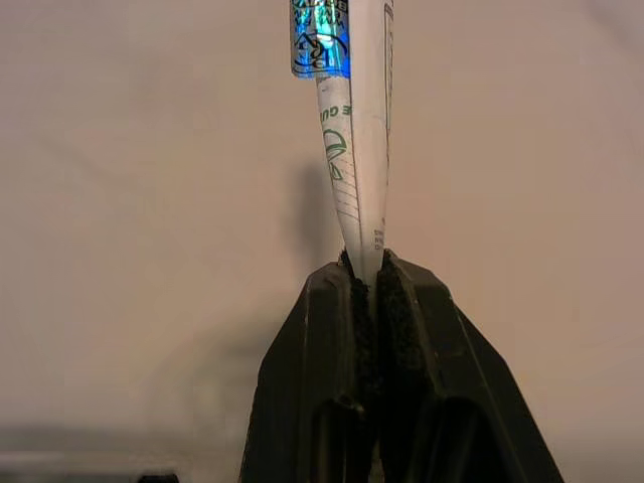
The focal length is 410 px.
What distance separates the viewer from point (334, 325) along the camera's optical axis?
6.6cm

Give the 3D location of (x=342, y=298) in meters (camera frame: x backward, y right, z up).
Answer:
(-0.072, 0.003, -0.010)

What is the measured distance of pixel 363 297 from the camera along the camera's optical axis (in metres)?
0.078

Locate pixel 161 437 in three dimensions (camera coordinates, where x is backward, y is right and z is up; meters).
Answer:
(-0.233, -0.092, -0.112)

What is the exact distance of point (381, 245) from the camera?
88mm

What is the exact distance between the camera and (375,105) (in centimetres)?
9.1

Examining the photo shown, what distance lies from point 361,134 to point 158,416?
0.712 feet

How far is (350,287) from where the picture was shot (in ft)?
0.251

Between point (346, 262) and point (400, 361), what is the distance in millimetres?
29

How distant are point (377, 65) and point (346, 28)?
0.036 ft

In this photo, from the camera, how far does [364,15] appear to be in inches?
3.61

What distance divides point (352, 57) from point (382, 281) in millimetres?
50

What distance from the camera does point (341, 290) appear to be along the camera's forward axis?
74 millimetres

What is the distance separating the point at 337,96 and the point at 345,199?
2.4 cm

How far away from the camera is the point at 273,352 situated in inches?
2.63

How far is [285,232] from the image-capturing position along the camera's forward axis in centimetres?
26.1

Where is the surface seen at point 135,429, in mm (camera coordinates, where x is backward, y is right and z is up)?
(-234, -108, -108)
